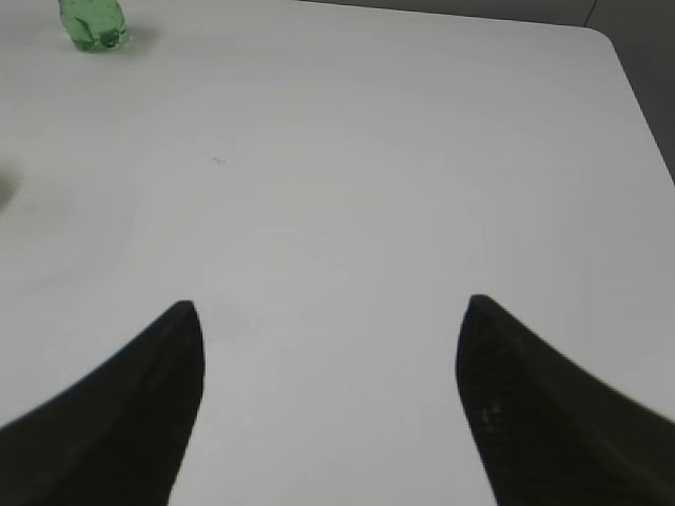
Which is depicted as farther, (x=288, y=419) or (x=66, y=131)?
(x=66, y=131)

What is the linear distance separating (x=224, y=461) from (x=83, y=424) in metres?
0.244

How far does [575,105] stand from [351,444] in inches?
15.63

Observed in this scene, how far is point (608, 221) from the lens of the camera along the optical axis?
42.2cm

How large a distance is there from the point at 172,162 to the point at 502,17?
443 millimetres

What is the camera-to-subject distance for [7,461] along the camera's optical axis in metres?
0.062

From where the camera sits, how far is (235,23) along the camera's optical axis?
57.5cm

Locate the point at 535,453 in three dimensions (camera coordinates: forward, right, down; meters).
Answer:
(0.085, 0.032, 0.036)

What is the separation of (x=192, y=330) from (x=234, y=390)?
0.224 m

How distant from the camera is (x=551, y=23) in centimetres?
63.8

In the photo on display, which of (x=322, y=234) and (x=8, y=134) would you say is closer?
(x=322, y=234)

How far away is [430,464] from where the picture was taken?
29.6 centimetres

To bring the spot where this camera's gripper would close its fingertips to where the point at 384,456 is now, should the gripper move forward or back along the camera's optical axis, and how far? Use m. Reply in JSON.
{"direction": "forward", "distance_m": 0.176}

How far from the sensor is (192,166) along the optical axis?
0.438 metres

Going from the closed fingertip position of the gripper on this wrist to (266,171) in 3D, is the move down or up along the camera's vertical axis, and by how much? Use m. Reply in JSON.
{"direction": "up", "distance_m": 0.079}

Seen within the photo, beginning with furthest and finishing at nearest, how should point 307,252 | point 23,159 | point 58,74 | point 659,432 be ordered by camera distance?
point 58,74 > point 23,159 > point 307,252 > point 659,432

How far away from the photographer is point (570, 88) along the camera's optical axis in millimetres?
532

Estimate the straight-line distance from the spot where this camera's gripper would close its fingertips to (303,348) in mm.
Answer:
223

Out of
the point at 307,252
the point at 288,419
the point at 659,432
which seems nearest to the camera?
the point at 659,432

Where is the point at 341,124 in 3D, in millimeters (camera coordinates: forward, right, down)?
(480, 1, -101)

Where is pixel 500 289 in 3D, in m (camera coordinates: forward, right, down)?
(0.375, 0.116, 0.040)

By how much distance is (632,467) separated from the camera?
0.061m

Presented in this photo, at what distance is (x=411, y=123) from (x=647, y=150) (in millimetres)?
216

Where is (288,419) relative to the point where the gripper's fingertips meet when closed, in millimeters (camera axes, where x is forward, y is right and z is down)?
(187, -29, 84)

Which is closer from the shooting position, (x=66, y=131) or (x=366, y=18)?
(x=66, y=131)

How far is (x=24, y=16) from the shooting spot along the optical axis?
563 mm

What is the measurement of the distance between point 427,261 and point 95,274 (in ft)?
0.782
